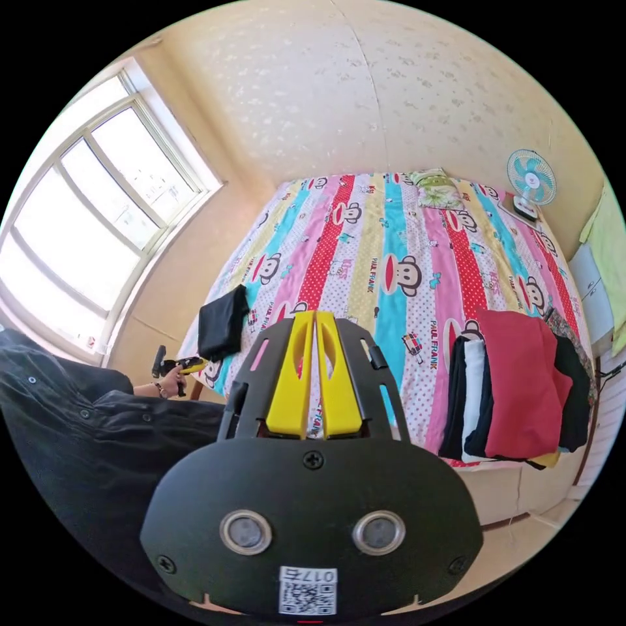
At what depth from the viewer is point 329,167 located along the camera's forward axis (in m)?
1.07

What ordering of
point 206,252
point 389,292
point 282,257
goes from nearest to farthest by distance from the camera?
1. point 389,292
2. point 282,257
3. point 206,252

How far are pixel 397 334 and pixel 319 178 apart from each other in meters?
1.30

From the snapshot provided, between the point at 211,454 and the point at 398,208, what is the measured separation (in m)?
1.09

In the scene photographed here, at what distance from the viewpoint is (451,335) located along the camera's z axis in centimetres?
47.8

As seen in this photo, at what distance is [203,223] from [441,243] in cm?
153.2

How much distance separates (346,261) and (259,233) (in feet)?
2.06

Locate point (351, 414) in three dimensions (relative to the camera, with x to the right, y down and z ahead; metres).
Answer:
(0.015, 0.035, 0.063)

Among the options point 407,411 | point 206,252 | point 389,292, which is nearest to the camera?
point 407,411

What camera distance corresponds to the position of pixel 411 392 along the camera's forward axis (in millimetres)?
454

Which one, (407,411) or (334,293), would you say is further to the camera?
(334,293)

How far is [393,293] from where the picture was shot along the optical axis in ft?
1.98

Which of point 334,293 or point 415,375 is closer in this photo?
point 415,375

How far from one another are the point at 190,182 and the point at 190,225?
1.565ft

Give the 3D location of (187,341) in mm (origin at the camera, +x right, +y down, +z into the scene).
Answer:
(-655, 108, 823)

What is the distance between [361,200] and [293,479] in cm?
115.7

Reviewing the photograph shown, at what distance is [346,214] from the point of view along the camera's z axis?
0.87 meters

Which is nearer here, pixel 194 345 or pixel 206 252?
pixel 194 345

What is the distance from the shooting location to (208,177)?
1.05m

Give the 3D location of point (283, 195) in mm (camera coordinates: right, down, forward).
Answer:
(-213, -949, 1182)

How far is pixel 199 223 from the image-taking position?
3.609 feet

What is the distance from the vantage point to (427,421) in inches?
15.65

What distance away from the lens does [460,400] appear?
36.4cm
